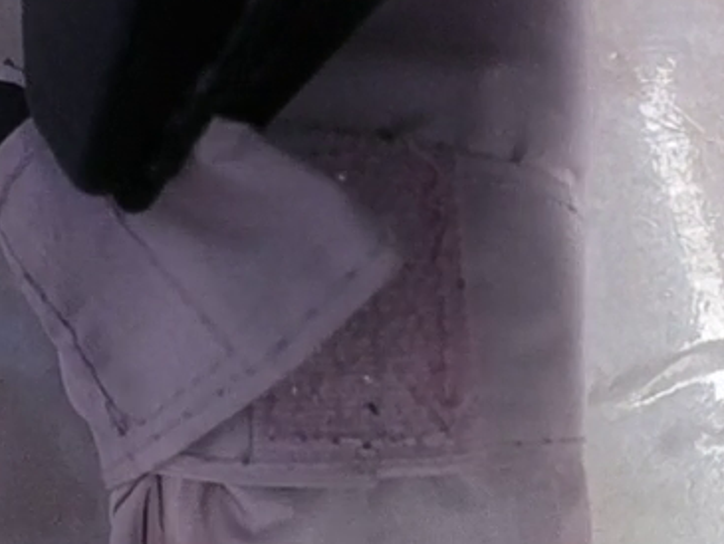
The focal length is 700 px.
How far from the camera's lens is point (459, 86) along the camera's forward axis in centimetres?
6.4

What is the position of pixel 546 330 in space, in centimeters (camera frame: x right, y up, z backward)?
(1.7, -0.6, -6.3)

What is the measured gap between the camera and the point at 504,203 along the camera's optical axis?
0.211 feet

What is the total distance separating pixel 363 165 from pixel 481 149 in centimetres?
1.3

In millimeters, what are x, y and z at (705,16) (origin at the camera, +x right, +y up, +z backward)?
(77, 55, -135)

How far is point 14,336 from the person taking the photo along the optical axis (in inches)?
4.77

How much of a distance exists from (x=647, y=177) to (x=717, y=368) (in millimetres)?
39

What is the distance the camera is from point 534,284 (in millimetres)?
63

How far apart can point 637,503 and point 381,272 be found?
8.3 cm

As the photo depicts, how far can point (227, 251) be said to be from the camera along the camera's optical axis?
0.056 m

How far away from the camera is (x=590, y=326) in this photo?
0.120 metres

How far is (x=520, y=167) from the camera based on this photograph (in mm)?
67

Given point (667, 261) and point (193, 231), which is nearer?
point (193, 231)

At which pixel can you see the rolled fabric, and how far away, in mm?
(391, 529), 55 mm

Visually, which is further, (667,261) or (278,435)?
(667,261)

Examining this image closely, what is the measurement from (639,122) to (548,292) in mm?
81

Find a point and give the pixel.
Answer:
(143, 177)

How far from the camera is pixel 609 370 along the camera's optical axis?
0.117 m

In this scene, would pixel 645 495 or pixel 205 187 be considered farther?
pixel 645 495
